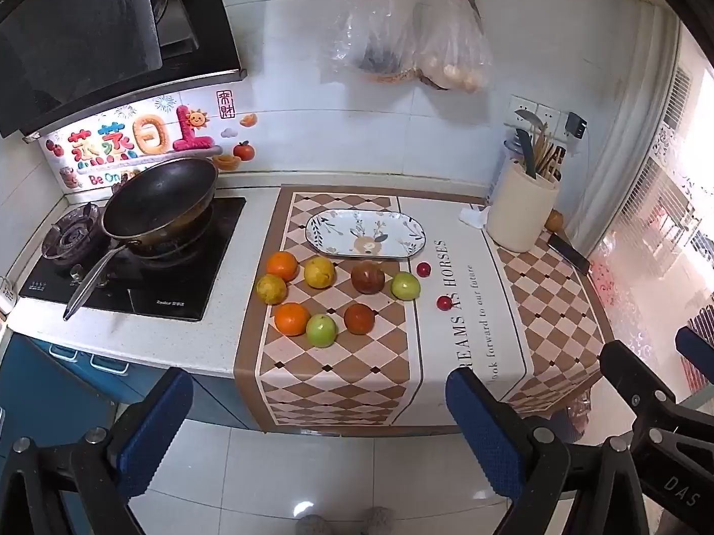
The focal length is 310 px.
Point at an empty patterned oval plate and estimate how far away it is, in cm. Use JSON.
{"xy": [316, 232], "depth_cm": 72.2}
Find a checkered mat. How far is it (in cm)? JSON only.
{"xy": [341, 380], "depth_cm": 51.1}
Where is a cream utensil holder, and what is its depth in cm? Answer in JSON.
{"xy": [523, 212], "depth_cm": 60.6}
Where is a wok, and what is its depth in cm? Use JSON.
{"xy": [159, 204], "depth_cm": 73.5}
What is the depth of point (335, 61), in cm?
48.4
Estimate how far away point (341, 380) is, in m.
0.511
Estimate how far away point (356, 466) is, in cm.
105.3
